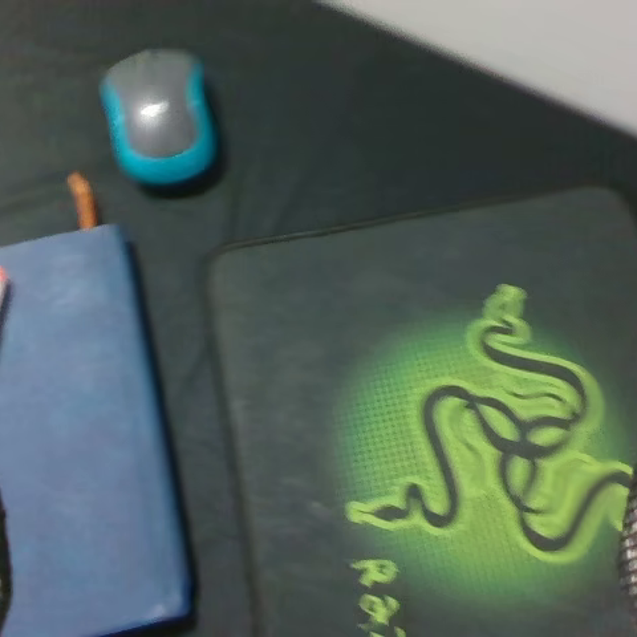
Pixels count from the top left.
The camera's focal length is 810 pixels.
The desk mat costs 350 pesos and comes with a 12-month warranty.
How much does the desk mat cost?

The desk mat costs 350 pesos.

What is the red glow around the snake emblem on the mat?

The glow is green, not red.

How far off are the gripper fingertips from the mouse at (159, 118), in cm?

Looks like 38 centimetres.

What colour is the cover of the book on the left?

The book's cover is blue.

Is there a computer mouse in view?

Yes, there is one.

